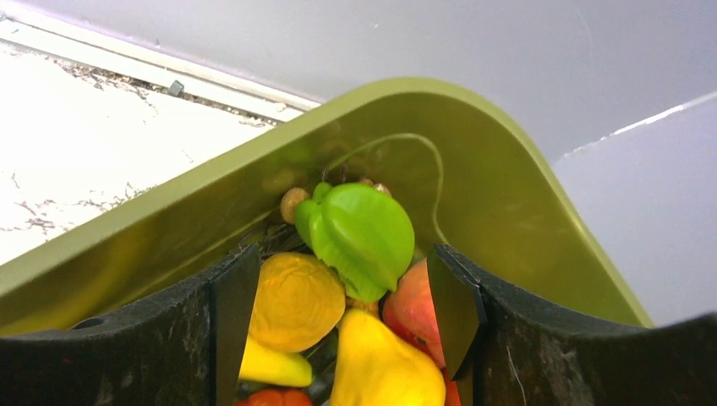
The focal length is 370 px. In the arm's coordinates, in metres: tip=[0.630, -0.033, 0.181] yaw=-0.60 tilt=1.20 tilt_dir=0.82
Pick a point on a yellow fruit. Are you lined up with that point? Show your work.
Yellow fruit: at (299, 302)
Going straight down, the gripper lands at: (304, 269)
Offset right in the image ~ -0.003 m
Offset up in the image ~ -0.018 m
Image right, in the arm's axes = (cos(yaw), sin(yaw)) = (cos(-0.60), sin(-0.60)) = (0.825, -0.565)
Image up, in the arm's axes = (-sin(yaw), cos(yaw)) = (0.565, 0.825)
Move = offset right * image right + offset up * image up = -0.003 * (0.825, -0.565) + (-0.018) * (0.565, 0.825) = (-0.013, -0.013) m
New position = tip + move = (0.630, -0.033) + (-0.013, -0.013) = (0.617, -0.046) m
Length of the move = sqrt((-0.013)**2 + (-0.013)**2) = 0.018 m
Lined up (within 0.02 m)? 0.018 < 0.02, so yes
